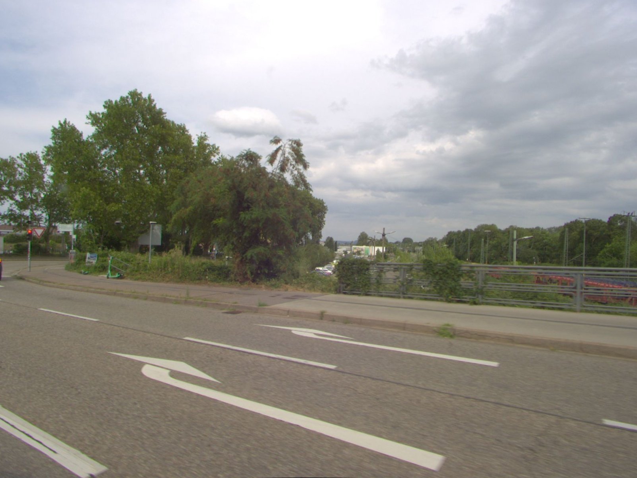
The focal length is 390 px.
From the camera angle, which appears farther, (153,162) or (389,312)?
(153,162)

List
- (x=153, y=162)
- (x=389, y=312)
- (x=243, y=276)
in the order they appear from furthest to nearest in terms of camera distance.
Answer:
1. (x=153, y=162)
2. (x=243, y=276)
3. (x=389, y=312)

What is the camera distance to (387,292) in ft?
48.1

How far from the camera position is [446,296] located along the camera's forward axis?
36.3 feet

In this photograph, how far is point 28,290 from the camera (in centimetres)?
1461

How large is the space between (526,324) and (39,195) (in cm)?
7698

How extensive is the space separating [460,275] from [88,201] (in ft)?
145

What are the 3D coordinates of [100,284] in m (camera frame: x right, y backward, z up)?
(-9.42, -16.57, -1.90)

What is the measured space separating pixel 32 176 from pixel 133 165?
2609 cm

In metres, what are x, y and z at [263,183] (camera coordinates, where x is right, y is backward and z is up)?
(-1.96, -13.86, 1.90)

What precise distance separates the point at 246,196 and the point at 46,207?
2749 inches

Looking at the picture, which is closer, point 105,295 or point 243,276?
point 105,295

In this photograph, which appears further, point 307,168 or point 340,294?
point 307,168

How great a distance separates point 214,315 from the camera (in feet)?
31.9

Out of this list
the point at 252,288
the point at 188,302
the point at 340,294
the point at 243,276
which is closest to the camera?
the point at 188,302

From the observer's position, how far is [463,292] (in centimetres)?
1094

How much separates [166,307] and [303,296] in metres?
4.15

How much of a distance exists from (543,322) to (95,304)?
11.6 m

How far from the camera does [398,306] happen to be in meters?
10.5

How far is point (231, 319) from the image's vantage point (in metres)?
9.21

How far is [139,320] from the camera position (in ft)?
29.0

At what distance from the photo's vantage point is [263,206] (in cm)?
1399

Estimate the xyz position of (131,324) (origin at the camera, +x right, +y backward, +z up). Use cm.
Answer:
(-401, -820, -175)
